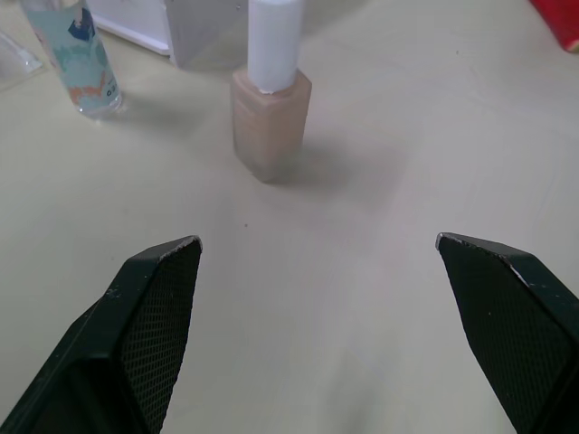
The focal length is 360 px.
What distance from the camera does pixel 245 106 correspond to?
0.185 meters

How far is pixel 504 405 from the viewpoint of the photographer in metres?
0.073

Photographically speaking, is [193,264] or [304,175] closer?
[193,264]

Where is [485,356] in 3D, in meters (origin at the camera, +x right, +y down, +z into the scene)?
(0.044, 0.033, 0.079)

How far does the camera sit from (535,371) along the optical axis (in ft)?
0.208

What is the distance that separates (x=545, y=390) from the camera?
6.1 centimetres

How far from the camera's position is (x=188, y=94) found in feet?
0.859

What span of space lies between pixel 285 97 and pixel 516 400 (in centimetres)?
15.1

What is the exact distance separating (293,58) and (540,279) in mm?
138

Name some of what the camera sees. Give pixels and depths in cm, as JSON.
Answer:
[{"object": "beige bottle", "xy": [270, 100], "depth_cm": 17.5}]

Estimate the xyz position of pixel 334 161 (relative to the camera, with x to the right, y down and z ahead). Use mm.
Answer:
(30, -34, 241)

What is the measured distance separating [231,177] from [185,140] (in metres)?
0.044

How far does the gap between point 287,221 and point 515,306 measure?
0.496ft

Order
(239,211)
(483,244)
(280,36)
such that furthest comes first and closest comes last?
(239,211)
(280,36)
(483,244)

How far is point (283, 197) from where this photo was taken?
22.1cm

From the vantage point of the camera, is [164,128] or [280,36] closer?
[280,36]

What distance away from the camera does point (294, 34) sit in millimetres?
157

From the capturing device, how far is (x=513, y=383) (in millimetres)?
70
